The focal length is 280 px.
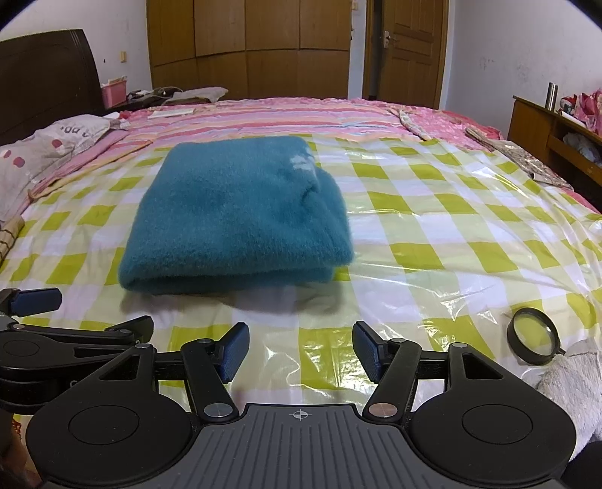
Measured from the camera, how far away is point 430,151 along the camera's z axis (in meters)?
0.573

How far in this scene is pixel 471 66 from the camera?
1.882m

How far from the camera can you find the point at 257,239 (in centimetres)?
21.7

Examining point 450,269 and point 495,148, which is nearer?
point 450,269

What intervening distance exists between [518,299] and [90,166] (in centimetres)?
94.0

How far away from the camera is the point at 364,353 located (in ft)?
0.357

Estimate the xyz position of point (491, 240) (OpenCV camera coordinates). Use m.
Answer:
(0.251, -0.025, 0.310)

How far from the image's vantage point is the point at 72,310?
0.730 ft

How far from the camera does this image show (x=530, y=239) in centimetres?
31.5

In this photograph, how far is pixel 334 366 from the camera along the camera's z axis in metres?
0.197

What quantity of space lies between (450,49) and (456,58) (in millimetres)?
131

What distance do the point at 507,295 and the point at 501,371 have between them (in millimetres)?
235

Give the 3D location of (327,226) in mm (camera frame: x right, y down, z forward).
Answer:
(21, -27, 227)

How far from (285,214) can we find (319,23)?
2261 mm

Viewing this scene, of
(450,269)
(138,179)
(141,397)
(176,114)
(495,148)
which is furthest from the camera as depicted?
(176,114)

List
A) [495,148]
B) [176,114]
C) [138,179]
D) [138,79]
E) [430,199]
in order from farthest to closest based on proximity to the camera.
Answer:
1. [138,79]
2. [176,114]
3. [495,148]
4. [138,179]
5. [430,199]

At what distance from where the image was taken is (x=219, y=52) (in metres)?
1.707

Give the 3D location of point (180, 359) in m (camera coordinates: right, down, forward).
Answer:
(-0.038, 0.032, 0.079)

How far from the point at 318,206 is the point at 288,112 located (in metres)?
0.768

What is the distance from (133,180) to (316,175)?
0.367m

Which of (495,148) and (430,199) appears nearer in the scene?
(430,199)

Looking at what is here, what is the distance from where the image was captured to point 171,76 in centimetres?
178.7

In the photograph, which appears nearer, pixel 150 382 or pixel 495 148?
pixel 150 382
